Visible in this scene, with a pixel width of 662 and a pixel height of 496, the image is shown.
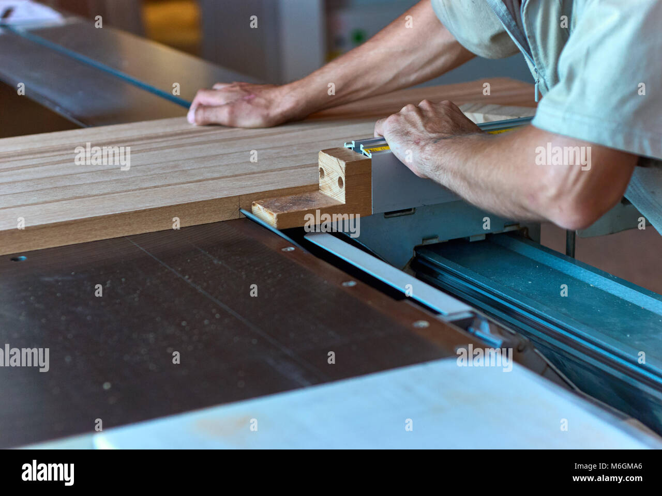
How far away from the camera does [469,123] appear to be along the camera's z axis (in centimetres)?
115

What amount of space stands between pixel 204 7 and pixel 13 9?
2.01 m

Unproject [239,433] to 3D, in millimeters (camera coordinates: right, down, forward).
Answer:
(-72, 145, 613)

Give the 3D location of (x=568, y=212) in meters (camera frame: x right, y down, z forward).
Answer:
(0.26, -0.04, 0.85)

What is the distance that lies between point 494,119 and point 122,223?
681 millimetres

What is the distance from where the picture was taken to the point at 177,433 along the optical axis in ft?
2.00

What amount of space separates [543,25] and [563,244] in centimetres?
235

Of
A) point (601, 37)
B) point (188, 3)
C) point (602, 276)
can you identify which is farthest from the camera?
point (188, 3)

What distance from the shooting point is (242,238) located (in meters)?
1.04

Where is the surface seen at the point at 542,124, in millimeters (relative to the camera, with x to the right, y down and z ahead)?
(233, -136, 863)

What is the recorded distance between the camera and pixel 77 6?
5.00 meters

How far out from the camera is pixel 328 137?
1.38 meters

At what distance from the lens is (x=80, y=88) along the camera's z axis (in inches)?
78.1

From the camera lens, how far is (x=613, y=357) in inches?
36.1

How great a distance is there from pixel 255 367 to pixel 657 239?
302cm

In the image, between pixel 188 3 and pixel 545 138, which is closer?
pixel 545 138

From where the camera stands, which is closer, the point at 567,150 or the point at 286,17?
the point at 567,150

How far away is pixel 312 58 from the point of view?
15.4 ft

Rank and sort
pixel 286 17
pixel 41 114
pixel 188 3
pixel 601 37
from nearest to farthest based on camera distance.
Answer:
pixel 601 37
pixel 41 114
pixel 286 17
pixel 188 3

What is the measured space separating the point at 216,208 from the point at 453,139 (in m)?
0.34

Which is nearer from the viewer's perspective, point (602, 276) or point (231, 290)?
point (231, 290)

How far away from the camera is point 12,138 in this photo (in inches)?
54.9

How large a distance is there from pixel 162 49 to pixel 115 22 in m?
2.84
